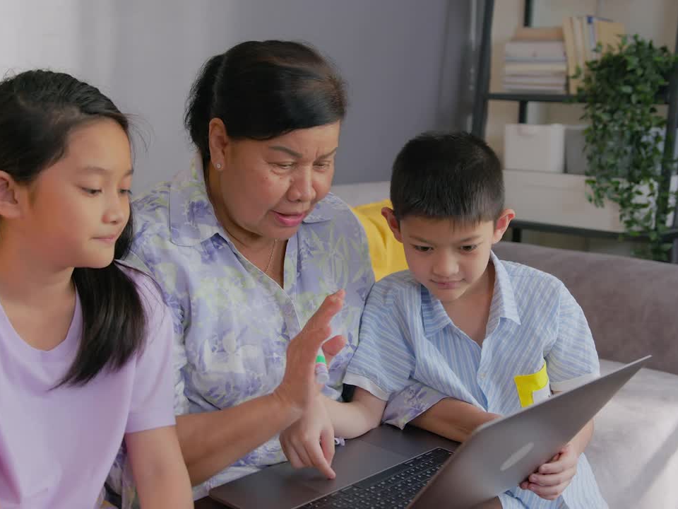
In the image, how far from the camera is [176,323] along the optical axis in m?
1.20

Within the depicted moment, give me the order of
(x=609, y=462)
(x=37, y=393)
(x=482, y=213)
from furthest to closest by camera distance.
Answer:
(x=609, y=462), (x=482, y=213), (x=37, y=393)

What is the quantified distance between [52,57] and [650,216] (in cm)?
189

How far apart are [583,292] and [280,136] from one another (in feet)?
3.99

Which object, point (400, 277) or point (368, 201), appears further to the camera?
point (368, 201)

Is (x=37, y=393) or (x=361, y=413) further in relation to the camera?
(x=361, y=413)

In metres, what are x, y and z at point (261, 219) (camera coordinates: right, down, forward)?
(-0.11, -0.05, 1.26)

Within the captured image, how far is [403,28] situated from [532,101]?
22.3 inches

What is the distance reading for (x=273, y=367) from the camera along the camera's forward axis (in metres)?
1.29

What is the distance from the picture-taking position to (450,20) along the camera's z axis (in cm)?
353

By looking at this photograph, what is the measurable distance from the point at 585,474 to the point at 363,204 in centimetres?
104

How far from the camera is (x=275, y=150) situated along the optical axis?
3.96 feet

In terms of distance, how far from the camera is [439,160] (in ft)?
4.39

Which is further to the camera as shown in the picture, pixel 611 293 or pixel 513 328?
pixel 611 293

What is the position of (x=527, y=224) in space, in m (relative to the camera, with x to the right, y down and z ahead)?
(0.70, -0.11, 3.16)

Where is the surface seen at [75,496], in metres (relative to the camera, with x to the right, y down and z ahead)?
(-0.31, 0.29, 1.03)

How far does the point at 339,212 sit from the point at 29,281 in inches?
24.5

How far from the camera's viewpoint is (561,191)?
10.1 ft

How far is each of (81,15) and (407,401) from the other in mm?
1382

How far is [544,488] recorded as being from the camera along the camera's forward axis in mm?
1190

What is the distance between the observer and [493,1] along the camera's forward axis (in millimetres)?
3337

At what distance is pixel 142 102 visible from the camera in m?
2.40

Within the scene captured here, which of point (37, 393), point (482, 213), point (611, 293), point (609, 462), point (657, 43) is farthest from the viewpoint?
point (657, 43)
